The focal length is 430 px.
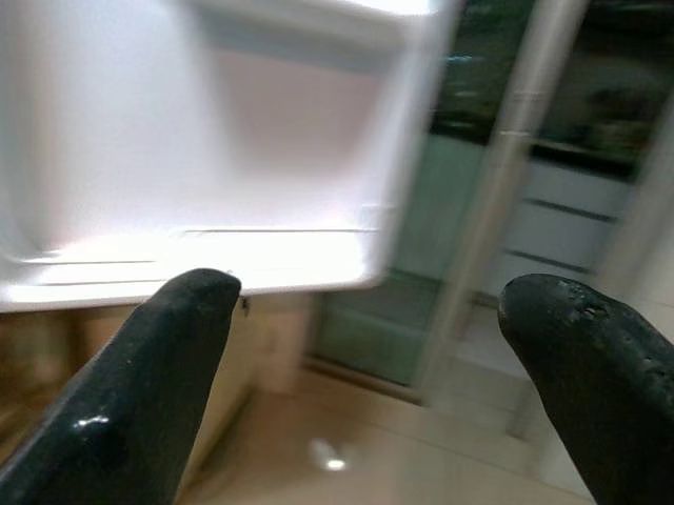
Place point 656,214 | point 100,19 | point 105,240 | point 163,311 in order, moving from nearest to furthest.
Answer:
point 163,311 → point 100,19 → point 105,240 → point 656,214

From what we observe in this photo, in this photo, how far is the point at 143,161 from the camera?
0.329 metres

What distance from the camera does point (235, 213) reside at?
0.373m

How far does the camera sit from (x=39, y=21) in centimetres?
26.8

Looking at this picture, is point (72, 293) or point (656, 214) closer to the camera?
point (72, 293)

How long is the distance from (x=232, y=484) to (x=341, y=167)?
0.793m

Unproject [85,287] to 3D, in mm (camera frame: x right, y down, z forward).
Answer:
(-189, 30, 319)

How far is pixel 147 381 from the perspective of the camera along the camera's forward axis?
0.199 ft

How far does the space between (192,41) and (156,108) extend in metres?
0.055

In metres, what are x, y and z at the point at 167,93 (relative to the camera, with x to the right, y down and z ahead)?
(-0.125, -0.114, 0.313)

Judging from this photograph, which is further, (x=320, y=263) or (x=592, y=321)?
(x=320, y=263)

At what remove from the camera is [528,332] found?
8.6 cm

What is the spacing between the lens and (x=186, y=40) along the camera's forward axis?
30.0 cm

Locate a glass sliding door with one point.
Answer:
(504,200)

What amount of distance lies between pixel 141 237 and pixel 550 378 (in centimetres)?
33.7

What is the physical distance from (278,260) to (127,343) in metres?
0.315

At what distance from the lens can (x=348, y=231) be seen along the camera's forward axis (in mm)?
402

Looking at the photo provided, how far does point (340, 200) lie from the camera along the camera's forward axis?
1.290 ft
